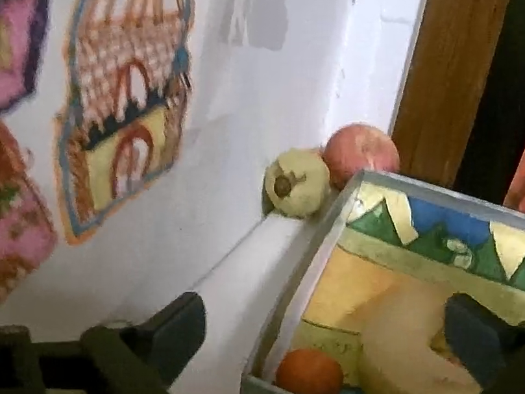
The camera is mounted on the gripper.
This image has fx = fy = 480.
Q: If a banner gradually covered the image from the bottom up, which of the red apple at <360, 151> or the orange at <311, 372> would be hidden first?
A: the orange
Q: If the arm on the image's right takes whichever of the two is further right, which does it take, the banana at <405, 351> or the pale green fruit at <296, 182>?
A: the banana
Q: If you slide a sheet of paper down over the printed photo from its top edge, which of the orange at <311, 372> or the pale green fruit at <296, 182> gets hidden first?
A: the pale green fruit
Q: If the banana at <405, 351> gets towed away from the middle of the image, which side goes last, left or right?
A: left
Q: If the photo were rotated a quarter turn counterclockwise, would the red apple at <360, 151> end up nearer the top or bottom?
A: top
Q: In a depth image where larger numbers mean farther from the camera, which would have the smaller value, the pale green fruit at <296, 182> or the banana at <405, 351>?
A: the banana
